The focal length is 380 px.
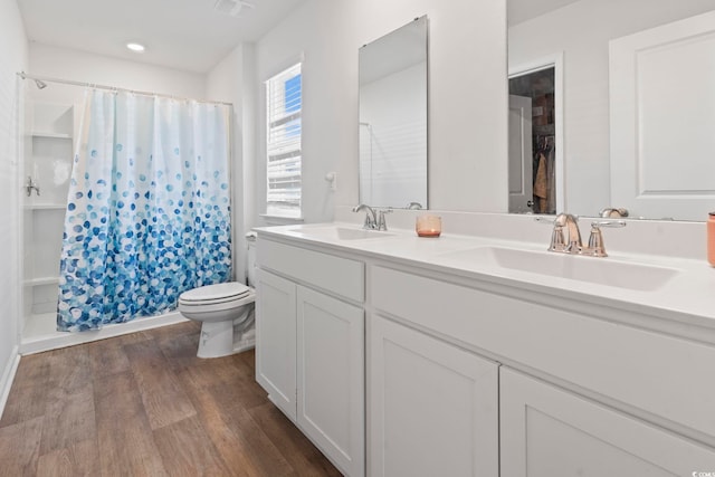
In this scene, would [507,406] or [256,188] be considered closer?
[507,406]

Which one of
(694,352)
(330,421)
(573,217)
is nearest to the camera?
(694,352)

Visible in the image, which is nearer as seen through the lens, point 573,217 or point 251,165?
point 573,217

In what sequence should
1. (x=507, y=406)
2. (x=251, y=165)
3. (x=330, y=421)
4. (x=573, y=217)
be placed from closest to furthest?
(x=507, y=406) → (x=573, y=217) → (x=330, y=421) → (x=251, y=165)

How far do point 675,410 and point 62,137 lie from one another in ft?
13.6

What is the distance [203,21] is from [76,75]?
1.47 metres

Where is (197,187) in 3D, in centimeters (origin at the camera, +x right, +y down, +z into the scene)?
(-136, -43, 322)

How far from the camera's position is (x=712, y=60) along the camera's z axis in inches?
37.1

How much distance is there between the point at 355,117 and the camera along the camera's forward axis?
211 centimetres

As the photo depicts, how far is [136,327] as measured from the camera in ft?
9.91

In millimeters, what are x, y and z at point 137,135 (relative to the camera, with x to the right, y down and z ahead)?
(-1725, -807, 2990)

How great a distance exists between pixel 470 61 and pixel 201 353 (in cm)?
231

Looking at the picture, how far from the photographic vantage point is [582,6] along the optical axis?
1187 millimetres

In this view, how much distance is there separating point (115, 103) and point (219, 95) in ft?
3.33

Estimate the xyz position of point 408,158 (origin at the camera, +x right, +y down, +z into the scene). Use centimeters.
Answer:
(24, -38, 180)

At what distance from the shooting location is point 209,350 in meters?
2.52

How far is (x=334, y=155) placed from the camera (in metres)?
2.30

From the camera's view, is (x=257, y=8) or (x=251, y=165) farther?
(x=251, y=165)

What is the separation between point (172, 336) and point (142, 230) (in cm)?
87

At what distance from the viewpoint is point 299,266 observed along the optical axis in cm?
156

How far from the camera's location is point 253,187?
330 cm

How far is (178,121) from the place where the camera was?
3127mm

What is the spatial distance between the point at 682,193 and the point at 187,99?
10.9 feet
